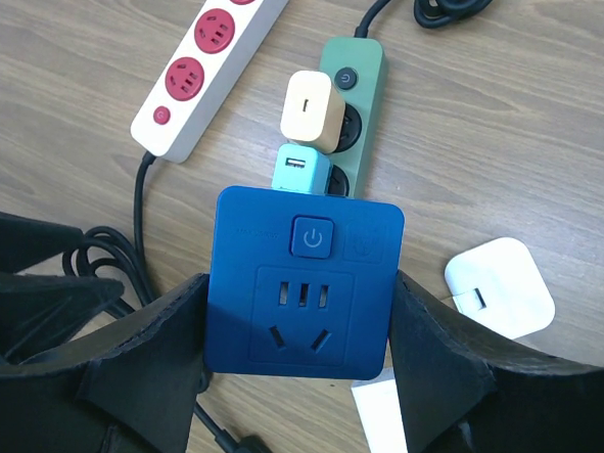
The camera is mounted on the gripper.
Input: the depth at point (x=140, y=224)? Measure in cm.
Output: 37.2
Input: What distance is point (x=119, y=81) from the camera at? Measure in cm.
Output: 38.9
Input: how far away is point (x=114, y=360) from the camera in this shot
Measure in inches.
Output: 2.9
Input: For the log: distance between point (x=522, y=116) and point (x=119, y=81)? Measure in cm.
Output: 35.3
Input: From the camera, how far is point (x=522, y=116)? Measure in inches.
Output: 10.8
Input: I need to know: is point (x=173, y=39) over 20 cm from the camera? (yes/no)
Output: yes
